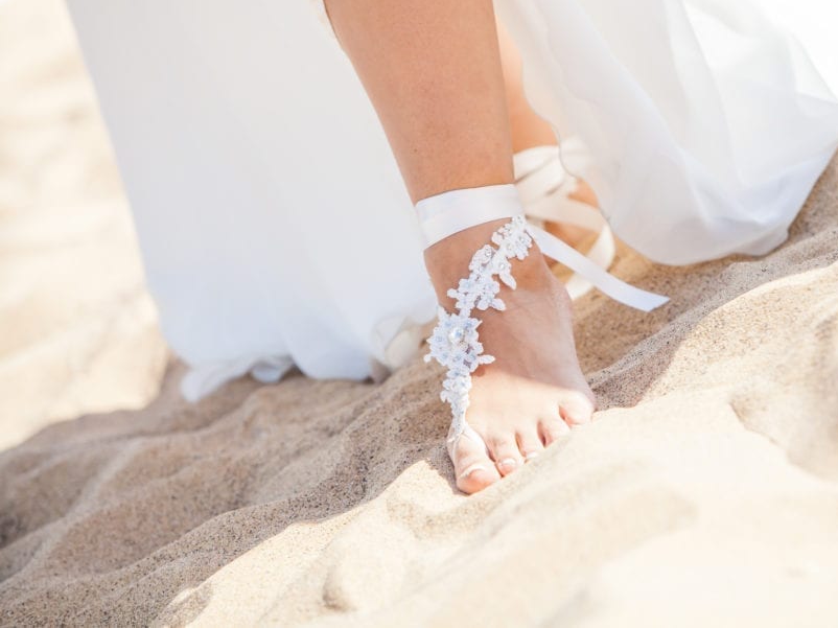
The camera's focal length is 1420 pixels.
[INFO] range to the beaded lace applique: 0.77 metres.
[INFO] range to the lace barefoot sandal: 0.77 metres.
[INFO] range to pixel 391,223: 0.99 metres.
